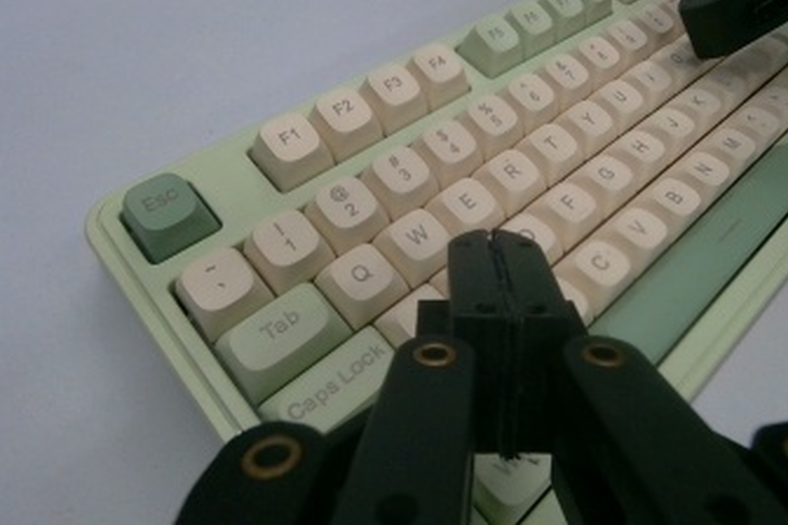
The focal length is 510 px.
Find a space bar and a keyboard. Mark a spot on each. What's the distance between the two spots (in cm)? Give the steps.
Space bar: at (648, 319), depth ≈ 13.3 cm
Keyboard: at (552, 127), depth ≈ 16.6 cm
Gap in the image plane ≈ 6.0 cm
Depth gap = 16.6 - 13.3 = 3.3 cm
Total distance = sqrt(gap in the image plane^2 + depth gap^2) = sqrt(6.0^2 + 3.3^2) = 6.8 cm
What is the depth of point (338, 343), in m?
0.124
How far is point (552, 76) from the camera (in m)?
0.177
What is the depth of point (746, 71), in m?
0.197
